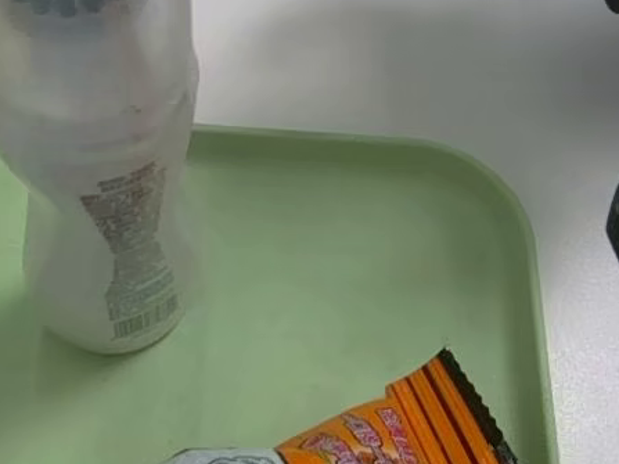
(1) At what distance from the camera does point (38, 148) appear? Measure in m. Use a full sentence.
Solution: From where the picture was taken, point (38, 148) is about 0.156 m away.
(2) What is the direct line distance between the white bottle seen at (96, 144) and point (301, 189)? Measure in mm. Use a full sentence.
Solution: The distance separating the white bottle seen at (96, 144) and point (301, 189) is roughly 136 mm.
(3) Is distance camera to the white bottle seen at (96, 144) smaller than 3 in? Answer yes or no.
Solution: No
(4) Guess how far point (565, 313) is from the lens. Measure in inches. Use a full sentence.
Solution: The camera sees point (565, 313) at a depth of 11.1 in.
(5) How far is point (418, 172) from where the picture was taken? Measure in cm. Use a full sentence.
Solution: Point (418, 172) appears at a camera distance of 29.5 cm.
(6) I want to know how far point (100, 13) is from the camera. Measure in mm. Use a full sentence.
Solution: Point (100, 13) sits 130 mm from the camera.
